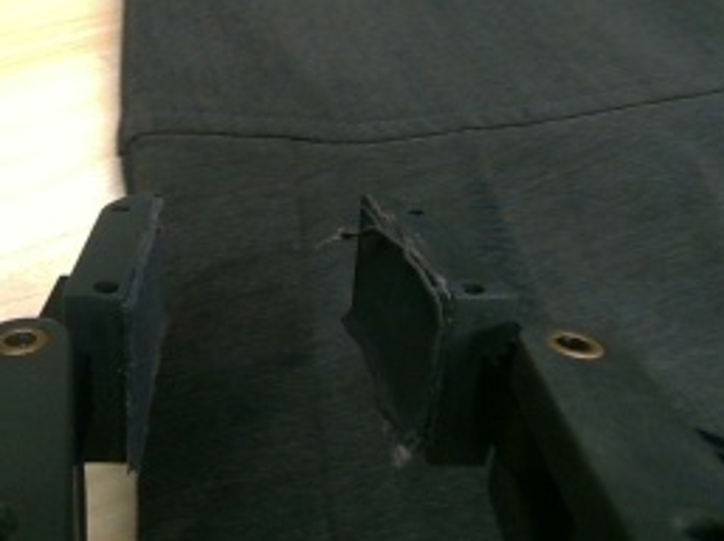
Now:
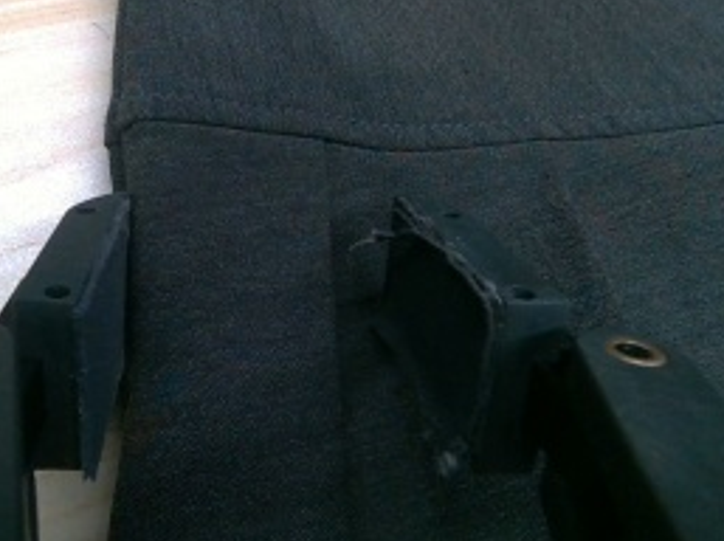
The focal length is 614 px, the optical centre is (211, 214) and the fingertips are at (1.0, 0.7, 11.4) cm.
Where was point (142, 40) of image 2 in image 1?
[142, 69]
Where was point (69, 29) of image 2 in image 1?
[82, 61]
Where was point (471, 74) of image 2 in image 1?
[411, 80]
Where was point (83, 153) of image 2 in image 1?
[100, 162]
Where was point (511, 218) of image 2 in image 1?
[444, 193]
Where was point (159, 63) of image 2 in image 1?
[156, 87]
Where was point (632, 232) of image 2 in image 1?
[540, 200]
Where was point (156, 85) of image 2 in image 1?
[155, 105]
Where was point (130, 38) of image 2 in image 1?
[133, 67]
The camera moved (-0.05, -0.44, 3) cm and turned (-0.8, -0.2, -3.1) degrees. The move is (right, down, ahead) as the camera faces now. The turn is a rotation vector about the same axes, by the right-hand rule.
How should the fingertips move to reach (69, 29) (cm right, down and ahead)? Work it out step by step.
In image 1: (82, 61)
Lens distortion: small
Corrected for the turn = (82, 61) rotated by (0.8, 0.2, 3.1) degrees = (92, 45)
Disparity in x = 92 - 69 = 23 px
Pixels from centre = 92 - 211 = -119 px
Depth = (focal length · move right - pixels from centre · move ahead) / disparity = (614 · (-0.05) - (-119) · 3) / 23 = (-30.7 - (-357)) / 23 = 326.3 / 23 = 14.2 cm
Right of the camera = (x - centre x) · depth / focal length = (69 - 211) · 14.2 / 614 = -3.3 cm
Down from the camera = (y - centre y) · depth / focal length = (29 - 214) · 14.2 / 614 = -4.3 cm
Offset = (right, down, depth) - fingertips = (-3.3, -4.3, 14.2) - (1.0, 0.7, 11.4) = (-4.3, -5.0, 2.8) cm
Between the fingers? no
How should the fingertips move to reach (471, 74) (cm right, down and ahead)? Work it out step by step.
In image 1: (411, 80)
Lens distortion: small
Corrected for the turn = (411, 80) rotated by (0.8, 0.2, 3.1) degrees = (421, 82)
Disparity in x = 421 - 471 = -50 px
Pixels from centre = 421 - 211 = 210 px
Depth = (focal length · move right - pixels from centre · move ahead) / disparity = (614 · (-0.05) - 210 · 3) / (-50) = (-30.7 - 630) / (-50) = -660.7 / (-50) = 13.2 cm
Right of the camera = (x - centre x) · depth / focal length = (471 - 211) · 13.2 / 614 = 5.6 cm
Down from the camera = (y - centre y) · depth / focal length = (74 - 214) · 13.2 / 614 = -3.0 cm
Offset = (right, down, depth) - fingertips = (5.6, -3.0, 13.2) - (1.0, 0.7, 11.4) = (4.6, -3.7, 1.8) cm
Between the fingers? no
